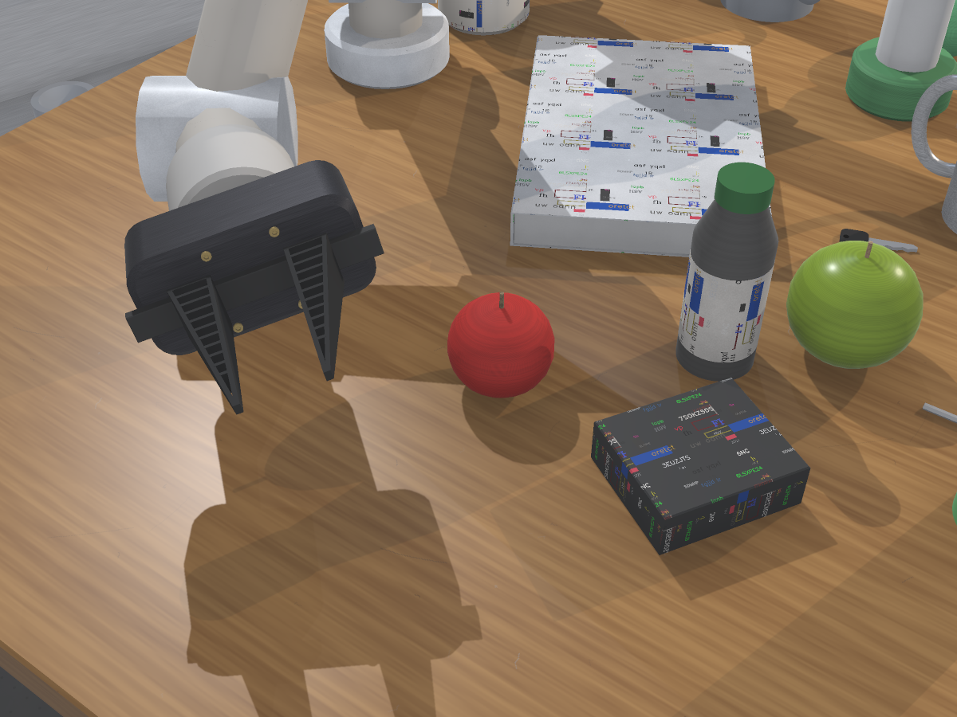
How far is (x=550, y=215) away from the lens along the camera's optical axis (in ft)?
2.564

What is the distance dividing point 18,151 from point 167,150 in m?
0.246

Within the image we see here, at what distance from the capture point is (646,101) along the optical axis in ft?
2.914

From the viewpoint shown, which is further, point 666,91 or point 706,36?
point 706,36

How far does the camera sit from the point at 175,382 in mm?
703

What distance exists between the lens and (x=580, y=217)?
0.780 m

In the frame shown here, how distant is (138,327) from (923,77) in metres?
0.625

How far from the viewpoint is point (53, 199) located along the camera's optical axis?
0.842m

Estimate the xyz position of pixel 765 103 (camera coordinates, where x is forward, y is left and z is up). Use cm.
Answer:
(93.8, -22.4, 19.9)

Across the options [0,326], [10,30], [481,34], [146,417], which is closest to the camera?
[146,417]

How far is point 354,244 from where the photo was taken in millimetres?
580

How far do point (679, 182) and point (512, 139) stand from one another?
5.92 inches

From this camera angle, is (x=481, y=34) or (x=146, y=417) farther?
(x=481, y=34)

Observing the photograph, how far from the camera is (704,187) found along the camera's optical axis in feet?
2.640

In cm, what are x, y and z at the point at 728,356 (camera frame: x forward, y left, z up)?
(69.0, -14.4, 0.1)

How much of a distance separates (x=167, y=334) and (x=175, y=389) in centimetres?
12.1

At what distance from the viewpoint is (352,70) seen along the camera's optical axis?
948 mm
